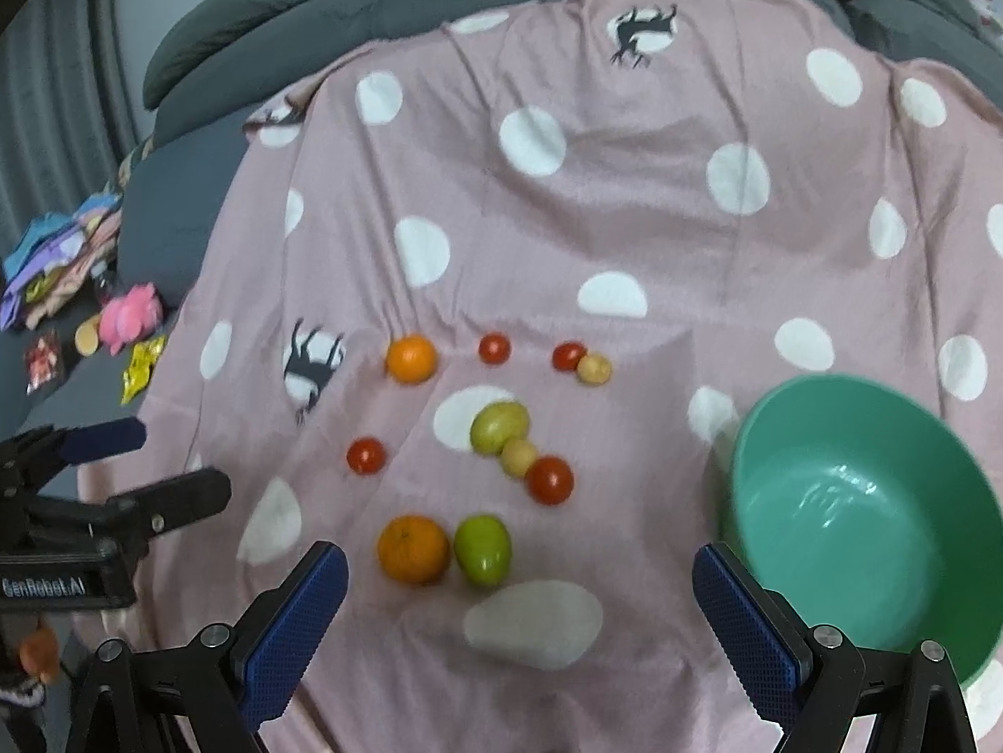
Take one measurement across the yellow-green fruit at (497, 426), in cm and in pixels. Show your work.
True size ≈ 4.4 cm
Opposite edges: (470, 443), (526, 409)
Size in pixels = √((526 − 470)² + (443 − 409)²) = 66 px
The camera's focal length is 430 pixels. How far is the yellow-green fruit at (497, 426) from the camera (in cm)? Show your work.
Depth = focal length × true size / size in pixels = 430 × 4.4 / 66 = 28.7 cm
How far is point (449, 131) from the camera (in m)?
0.368
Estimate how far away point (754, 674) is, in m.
0.068
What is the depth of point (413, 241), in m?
0.394
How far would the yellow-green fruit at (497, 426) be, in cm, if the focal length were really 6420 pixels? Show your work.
Depth = focal length × true size / size in pixels = 6420 × 4.4 / 66 = 428.0 cm
